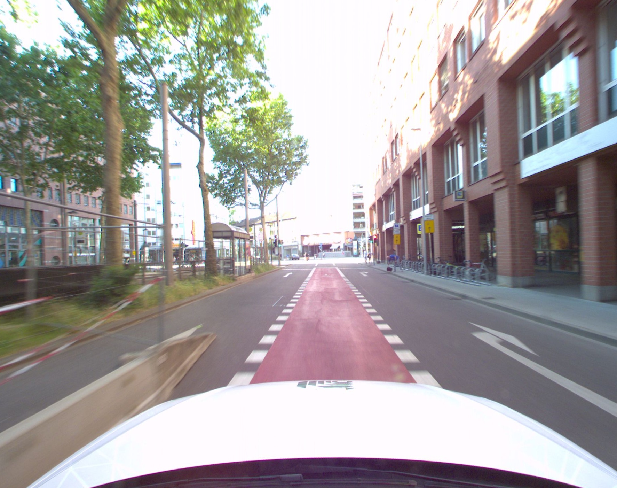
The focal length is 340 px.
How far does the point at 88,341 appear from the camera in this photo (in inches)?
235

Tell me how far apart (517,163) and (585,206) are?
3596 millimetres

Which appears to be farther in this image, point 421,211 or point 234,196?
point 234,196

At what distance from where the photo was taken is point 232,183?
39232 millimetres

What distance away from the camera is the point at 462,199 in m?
16.1

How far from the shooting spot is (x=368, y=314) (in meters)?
8.18

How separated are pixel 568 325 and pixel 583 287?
3.36m

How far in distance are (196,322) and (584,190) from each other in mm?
10305

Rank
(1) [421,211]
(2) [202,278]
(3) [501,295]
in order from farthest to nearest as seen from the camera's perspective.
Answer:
(1) [421,211], (2) [202,278], (3) [501,295]

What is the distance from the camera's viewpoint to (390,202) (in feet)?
119

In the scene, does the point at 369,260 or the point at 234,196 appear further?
the point at 369,260

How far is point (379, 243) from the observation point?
40714mm

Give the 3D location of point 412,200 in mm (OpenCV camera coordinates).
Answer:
(8427, -3461, 26819)

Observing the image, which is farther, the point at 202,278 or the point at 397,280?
the point at 397,280

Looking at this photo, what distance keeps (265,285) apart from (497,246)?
1008 centimetres

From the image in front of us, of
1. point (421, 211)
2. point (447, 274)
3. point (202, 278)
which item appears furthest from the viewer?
point (421, 211)

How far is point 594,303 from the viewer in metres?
7.99

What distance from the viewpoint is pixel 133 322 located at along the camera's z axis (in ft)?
25.1

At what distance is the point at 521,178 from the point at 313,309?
8612mm

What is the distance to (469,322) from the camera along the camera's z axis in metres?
7.00

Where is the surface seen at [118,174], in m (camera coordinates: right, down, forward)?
(-4.86, -1.76, 8.92)

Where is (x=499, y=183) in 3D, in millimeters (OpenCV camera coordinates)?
(7144, -2195, 12325)

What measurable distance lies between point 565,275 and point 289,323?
44.5ft
